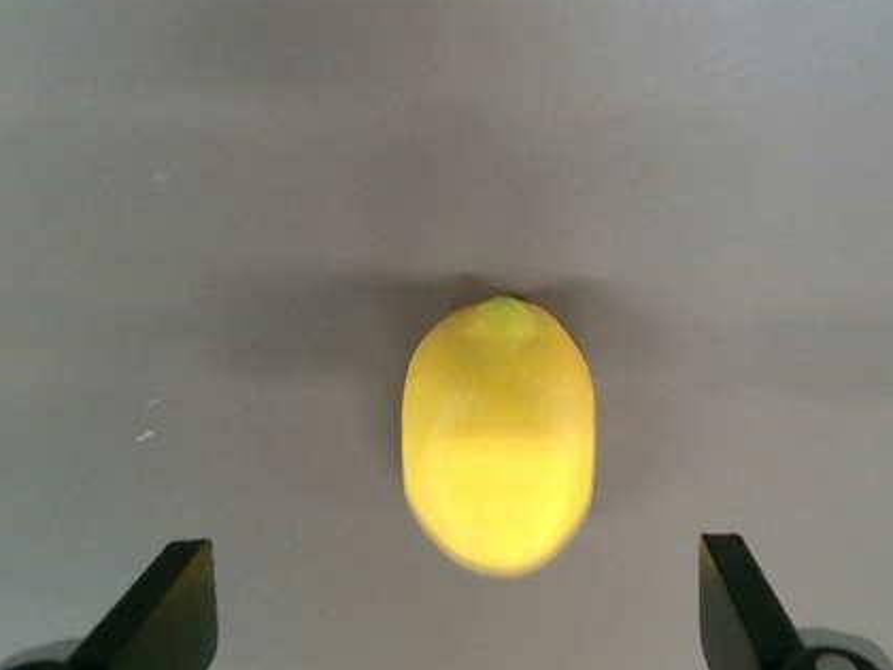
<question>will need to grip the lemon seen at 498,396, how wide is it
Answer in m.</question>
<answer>Around 0.054 m, I'd say.</answer>
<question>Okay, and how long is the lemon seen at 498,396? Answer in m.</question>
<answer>Roughly 0.081 m.</answer>
